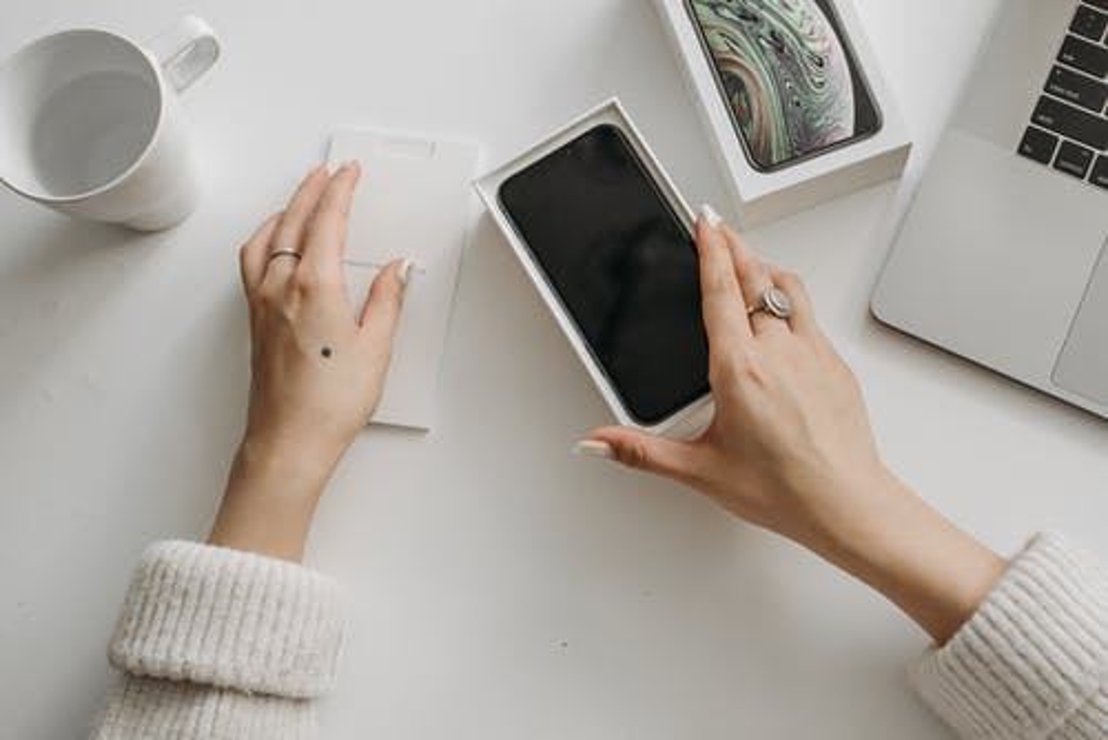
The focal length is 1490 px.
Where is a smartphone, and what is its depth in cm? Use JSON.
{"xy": [617, 266], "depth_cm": 70.8}
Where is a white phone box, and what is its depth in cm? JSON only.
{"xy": [535, 271], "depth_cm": 71.0}
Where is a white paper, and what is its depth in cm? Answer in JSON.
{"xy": [413, 229], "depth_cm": 74.8}
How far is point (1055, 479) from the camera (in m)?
0.721
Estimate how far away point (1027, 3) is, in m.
0.738
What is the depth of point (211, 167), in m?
0.771
